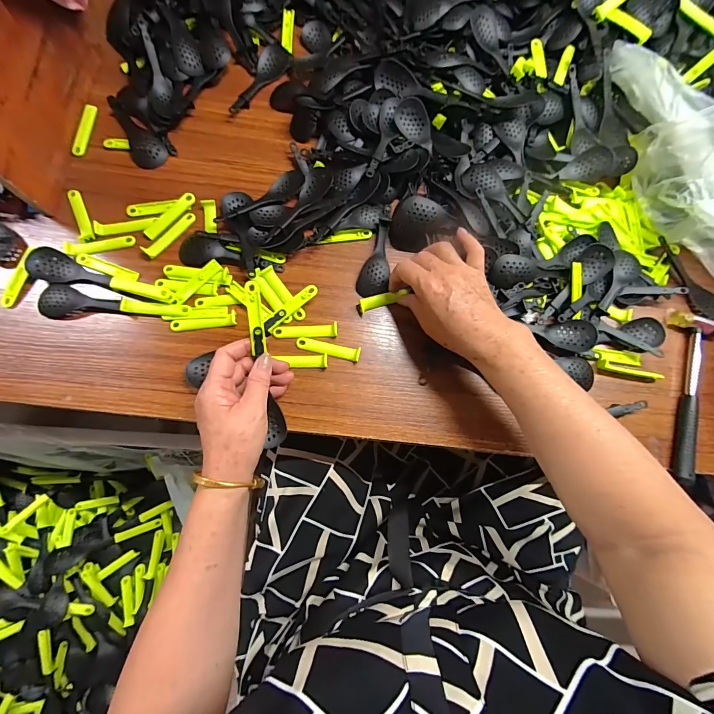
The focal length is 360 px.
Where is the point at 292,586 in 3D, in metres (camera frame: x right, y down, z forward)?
(-0.078, 0.276, 0.433)

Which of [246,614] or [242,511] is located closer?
[242,511]

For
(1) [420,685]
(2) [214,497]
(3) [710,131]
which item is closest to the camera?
(1) [420,685]

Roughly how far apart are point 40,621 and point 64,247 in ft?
2.026

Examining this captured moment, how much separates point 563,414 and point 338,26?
619 mm

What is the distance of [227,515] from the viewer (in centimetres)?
32.4

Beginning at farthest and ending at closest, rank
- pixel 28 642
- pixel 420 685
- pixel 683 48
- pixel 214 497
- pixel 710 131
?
pixel 28 642 → pixel 683 48 → pixel 710 131 → pixel 214 497 → pixel 420 685

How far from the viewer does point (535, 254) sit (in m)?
0.466

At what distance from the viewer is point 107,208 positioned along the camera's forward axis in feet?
1.497

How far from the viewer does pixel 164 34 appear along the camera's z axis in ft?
1.621

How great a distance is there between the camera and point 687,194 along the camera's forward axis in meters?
0.413

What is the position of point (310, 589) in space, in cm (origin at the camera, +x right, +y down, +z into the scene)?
(-5.5, 27.4, 42.5)

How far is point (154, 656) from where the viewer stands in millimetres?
282

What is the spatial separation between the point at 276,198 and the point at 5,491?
726mm

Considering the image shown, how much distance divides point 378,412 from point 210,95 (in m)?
0.494

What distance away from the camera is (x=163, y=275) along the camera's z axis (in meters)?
0.441

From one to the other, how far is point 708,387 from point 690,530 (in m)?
0.272

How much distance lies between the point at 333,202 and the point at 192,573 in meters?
0.424

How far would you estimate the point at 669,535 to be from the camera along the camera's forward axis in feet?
0.876

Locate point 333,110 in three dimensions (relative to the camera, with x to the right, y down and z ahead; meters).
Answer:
(-0.032, -0.331, 0.483)

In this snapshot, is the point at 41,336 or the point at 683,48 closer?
the point at 41,336

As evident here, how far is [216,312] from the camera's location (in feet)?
1.414
